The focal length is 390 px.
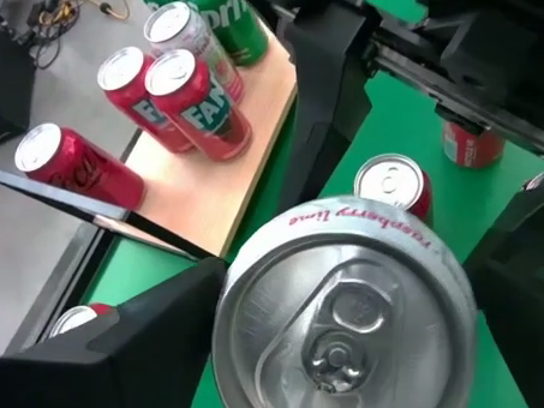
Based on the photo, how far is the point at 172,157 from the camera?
0.51 meters

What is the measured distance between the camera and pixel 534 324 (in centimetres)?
7.7

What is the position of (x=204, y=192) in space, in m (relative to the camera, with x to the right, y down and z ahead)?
(-0.077, -0.013, 0.467)

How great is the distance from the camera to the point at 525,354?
3.15 inches

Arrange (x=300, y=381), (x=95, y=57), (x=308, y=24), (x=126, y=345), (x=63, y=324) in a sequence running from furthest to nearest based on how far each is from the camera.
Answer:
(x=95, y=57) → (x=63, y=324) → (x=308, y=24) → (x=300, y=381) → (x=126, y=345)

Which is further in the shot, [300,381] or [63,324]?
[63,324]

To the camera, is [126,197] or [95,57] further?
[95,57]

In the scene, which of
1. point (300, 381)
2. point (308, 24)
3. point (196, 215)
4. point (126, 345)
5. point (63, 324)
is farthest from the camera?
point (196, 215)

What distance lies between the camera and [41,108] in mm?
2357

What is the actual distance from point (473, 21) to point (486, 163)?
1.072 ft

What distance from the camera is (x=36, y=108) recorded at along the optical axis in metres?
2.37

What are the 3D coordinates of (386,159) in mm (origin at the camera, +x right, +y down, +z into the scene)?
(93, -37, 308)

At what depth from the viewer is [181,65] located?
382mm

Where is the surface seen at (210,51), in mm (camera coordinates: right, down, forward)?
(-65, -168, 437)

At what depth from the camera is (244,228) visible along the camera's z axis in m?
0.48

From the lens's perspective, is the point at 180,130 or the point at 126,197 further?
the point at 126,197

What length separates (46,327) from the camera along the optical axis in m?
0.52

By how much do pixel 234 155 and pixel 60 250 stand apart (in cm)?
159.1

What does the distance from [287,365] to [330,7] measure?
0.364 feet

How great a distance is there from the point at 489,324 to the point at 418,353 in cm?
3.0

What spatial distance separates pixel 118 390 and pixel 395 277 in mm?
55

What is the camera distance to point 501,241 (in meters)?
0.12

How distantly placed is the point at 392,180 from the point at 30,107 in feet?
8.60
